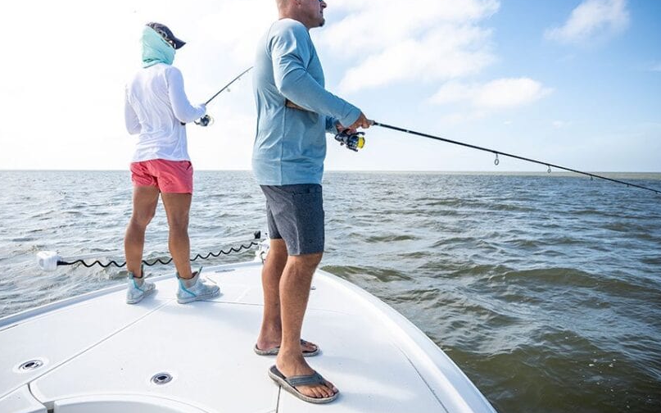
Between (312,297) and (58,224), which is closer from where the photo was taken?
(312,297)

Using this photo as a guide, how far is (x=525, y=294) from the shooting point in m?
5.31

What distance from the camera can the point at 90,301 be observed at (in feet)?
8.60

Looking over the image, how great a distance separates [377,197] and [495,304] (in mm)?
19188

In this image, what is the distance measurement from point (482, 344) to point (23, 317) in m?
3.98

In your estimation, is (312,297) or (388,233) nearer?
(312,297)

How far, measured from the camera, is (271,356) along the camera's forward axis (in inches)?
78.5

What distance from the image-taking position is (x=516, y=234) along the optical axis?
9783 millimetres

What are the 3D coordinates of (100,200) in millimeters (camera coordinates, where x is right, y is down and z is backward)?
(-13680, -406, -20567)

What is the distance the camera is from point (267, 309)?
207cm

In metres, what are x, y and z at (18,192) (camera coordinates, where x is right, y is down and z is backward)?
(-26.11, -1.25, -28.71)

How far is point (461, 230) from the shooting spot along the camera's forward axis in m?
10.1

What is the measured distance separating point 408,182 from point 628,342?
178 ft

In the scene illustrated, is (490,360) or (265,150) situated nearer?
(265,150)

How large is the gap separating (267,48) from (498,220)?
495 inches

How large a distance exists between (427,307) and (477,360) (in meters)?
1.22

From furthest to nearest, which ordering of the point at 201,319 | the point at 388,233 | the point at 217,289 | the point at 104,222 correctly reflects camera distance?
the point at 104,222, the point at 388,233, the point at 217,289, the point at 201,319

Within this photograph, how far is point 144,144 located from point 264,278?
137cm

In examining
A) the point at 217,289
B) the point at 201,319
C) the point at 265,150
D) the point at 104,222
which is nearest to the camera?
the point at 265,150

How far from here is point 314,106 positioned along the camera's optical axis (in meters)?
1.65

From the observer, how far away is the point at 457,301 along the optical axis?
16.4 ft

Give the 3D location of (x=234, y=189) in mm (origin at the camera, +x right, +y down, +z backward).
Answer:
(-8877, -1619, -32244)

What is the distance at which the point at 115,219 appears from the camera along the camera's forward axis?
12231 mm
